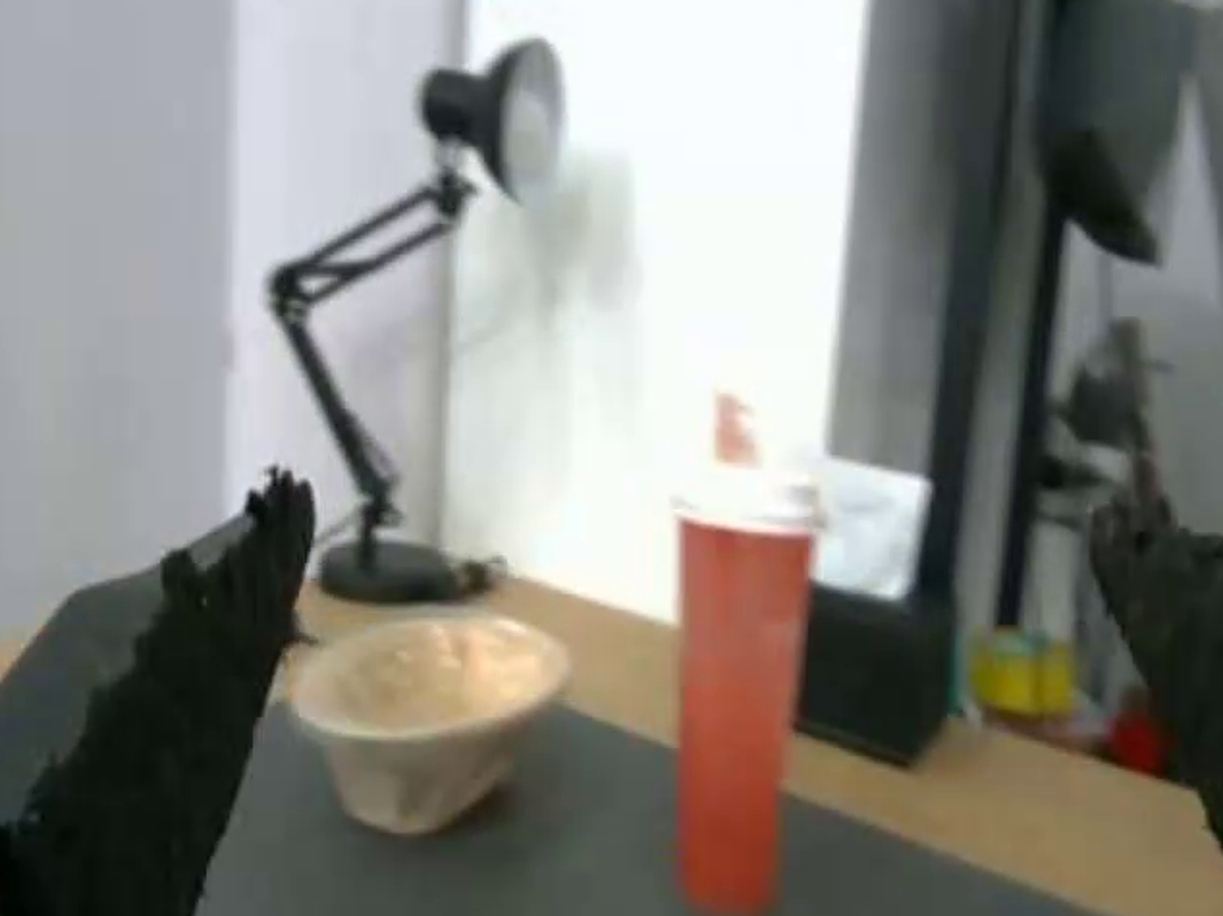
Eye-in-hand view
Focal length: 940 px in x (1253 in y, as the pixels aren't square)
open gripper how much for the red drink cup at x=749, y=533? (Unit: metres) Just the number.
0.064
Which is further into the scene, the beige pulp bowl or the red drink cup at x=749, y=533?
beige pulp bowl
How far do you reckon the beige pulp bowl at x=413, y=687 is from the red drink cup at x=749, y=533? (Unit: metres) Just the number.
0.287
